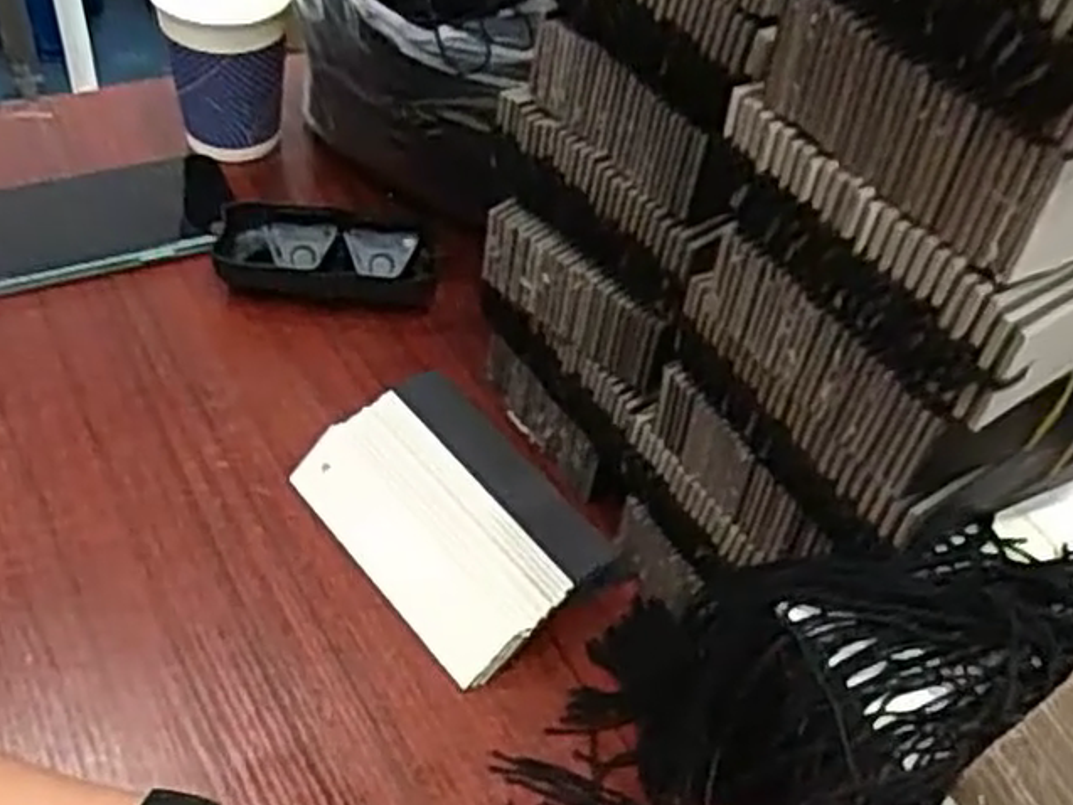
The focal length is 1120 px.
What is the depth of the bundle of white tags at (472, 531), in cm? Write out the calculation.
Endpoints: (331, 425), (530, 637)
Physical span ≈ 11.9 cm
Span in the image = √((530 - 331)² + (637 - 425)²) = 291 px
Distance from the camera = focal length · physical span / span in the image = 1120 · 11.9 / 291 = 45.8 cm
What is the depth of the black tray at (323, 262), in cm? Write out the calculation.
Endpoints: (212, 245), (435, 267)
Physical span ≈ 11.3 cm
Span in the image = √((435 - 212)² + (267 - 245)²) = 224 px
Distance from the camera = focal length · physical span / span in the image = 1120 · 11.3 / 224 = 56.5 cm
